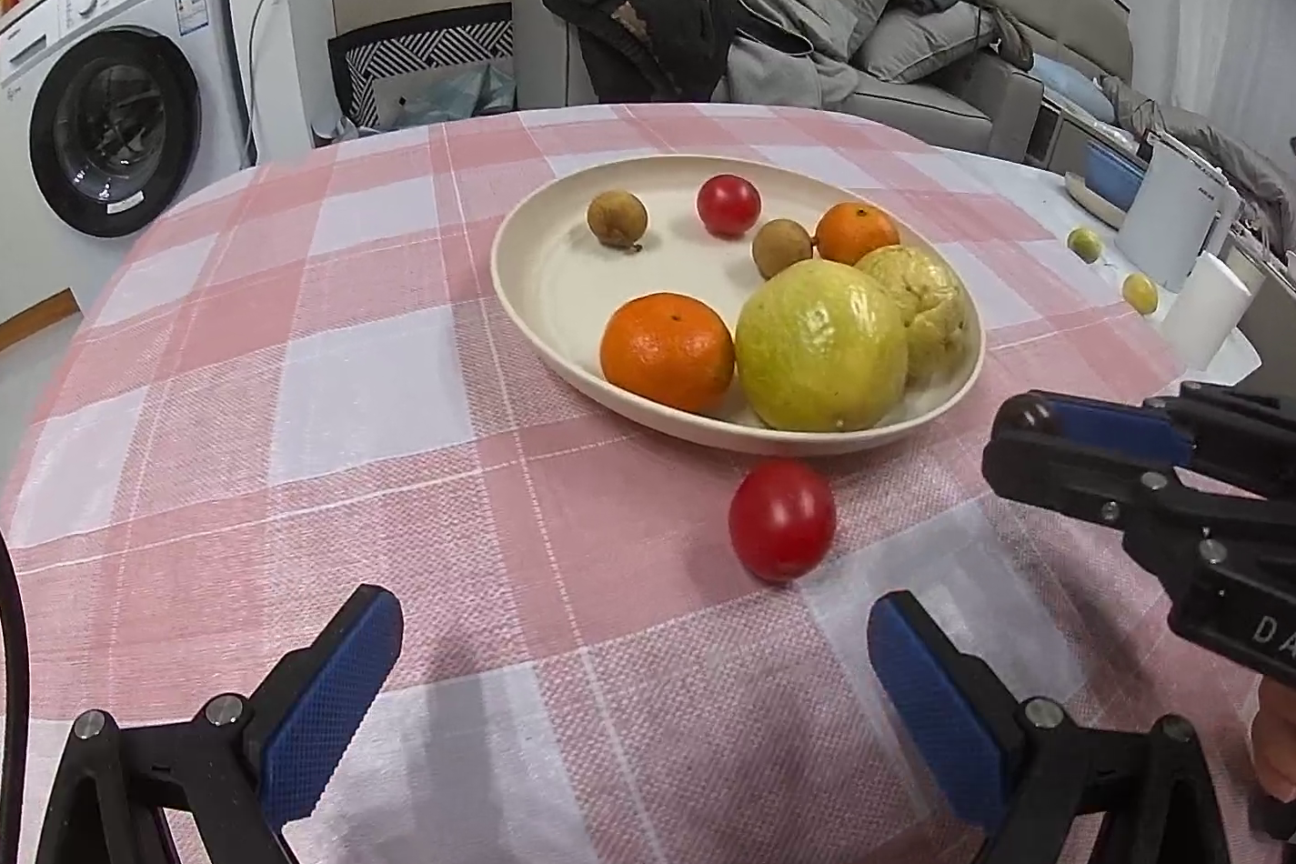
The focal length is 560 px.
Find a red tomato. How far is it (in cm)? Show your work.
Pixel: (781, 519)
Edge pixels: (782, 460), (782, 584)
Span in the image = 584 - 460 = 124 px
True span ≈ 3.1 cm
Depth = focal length × true span / span in the image = 560 × 3.1 / 124 = 14.0 cm
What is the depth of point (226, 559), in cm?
13.3
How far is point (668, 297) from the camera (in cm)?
16.8
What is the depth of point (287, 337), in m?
0.200
